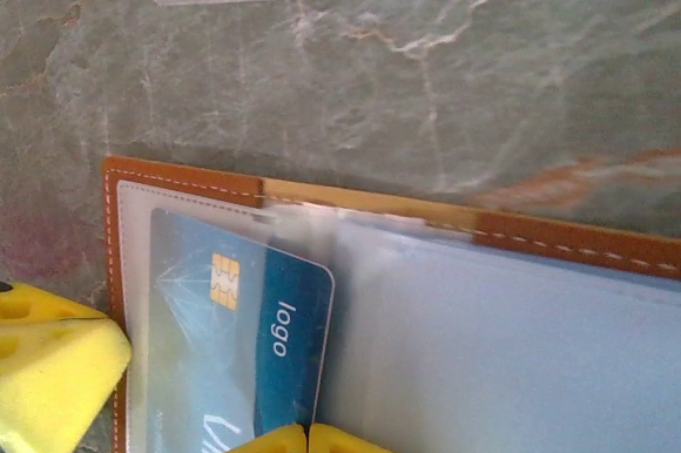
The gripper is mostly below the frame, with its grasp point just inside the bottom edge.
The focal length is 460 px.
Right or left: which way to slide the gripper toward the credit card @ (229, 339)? left
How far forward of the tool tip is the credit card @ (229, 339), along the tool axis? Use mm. 16 millimetres
